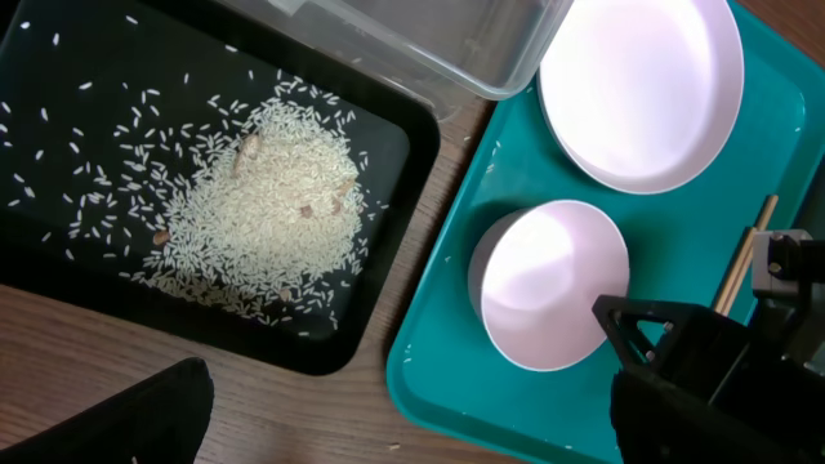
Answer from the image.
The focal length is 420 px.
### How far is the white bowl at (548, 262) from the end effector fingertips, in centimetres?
25.4 centimetres

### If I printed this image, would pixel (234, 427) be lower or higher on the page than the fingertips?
lower

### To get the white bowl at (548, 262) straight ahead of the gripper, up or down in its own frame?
down

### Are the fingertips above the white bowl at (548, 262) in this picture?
no

